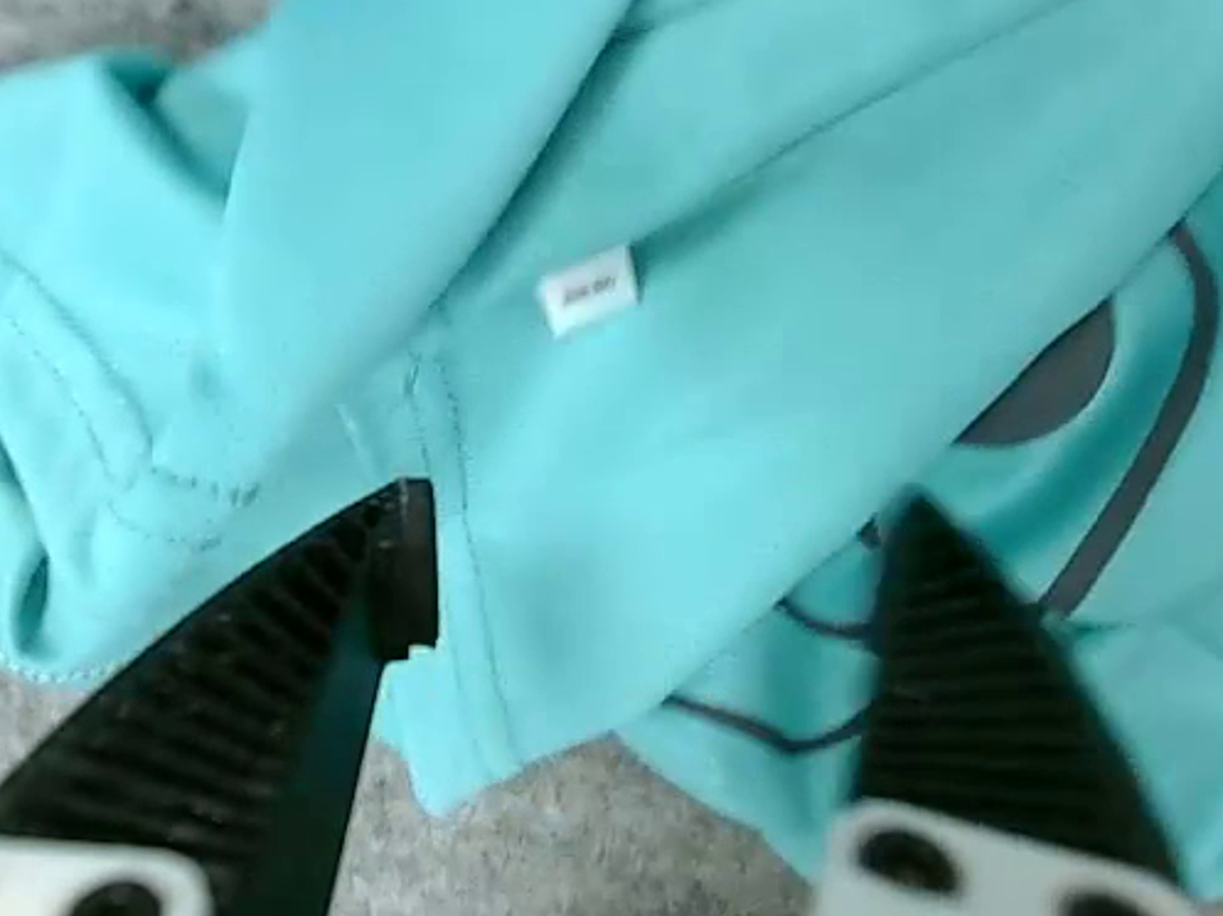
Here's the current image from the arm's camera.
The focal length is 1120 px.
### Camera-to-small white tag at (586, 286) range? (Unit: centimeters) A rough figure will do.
Maybe 15 cm.

